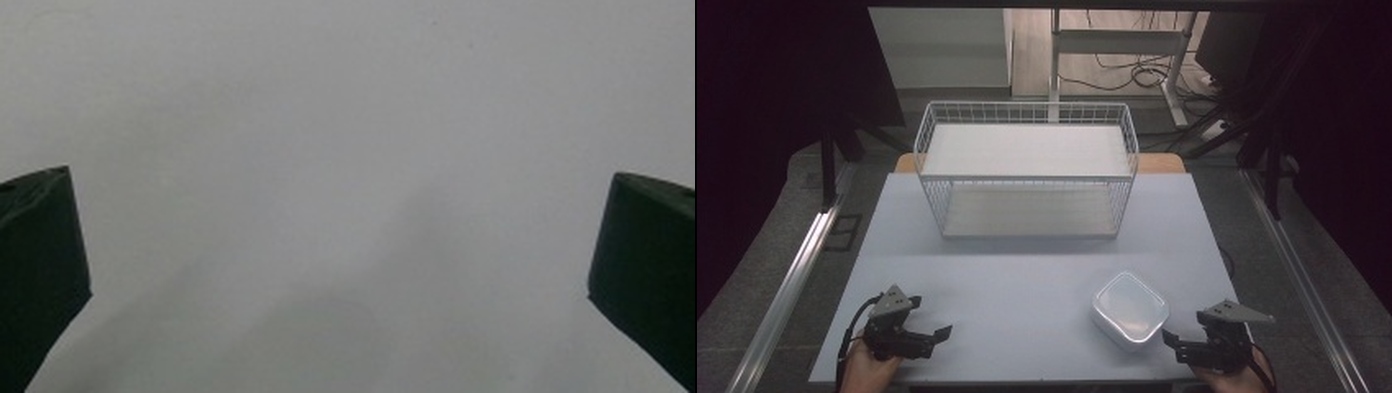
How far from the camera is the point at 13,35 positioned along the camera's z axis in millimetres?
146

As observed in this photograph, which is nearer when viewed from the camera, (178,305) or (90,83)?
(178,305)

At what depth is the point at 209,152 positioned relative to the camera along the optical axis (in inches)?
5.59

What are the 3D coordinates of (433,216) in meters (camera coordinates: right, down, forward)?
(0.023, 0.005, 0.149)

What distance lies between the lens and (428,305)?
0.441 feet

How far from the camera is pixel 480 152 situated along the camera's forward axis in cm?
16.4

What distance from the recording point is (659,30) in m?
0.22

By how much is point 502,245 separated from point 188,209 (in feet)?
0.28

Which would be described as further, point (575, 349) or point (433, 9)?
point (433, 9)

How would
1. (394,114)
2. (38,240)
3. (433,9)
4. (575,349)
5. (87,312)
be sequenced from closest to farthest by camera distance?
(38,240)
(87,312)
(575,349)
(394,114)
(433,9)

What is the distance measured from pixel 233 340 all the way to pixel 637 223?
82 millimetres

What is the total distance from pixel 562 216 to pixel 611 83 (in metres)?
0.07

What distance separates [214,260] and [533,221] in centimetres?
8.9

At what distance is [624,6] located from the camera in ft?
0.72

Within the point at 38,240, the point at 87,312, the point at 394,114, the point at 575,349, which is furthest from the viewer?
the point at 394,114

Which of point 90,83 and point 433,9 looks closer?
point 90,83

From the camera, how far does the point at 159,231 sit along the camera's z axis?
12.7 centimetres

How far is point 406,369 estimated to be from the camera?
12.5 centimetres

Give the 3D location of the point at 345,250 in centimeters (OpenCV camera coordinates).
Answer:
(-0.1, 1.4, 13.7)

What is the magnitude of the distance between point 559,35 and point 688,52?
5.3cm

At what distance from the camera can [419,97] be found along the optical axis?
17.0 centimetres

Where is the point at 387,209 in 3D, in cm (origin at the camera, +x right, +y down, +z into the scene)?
(1.0, 0.3, 14.6)

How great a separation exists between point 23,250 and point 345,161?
3.66 inches
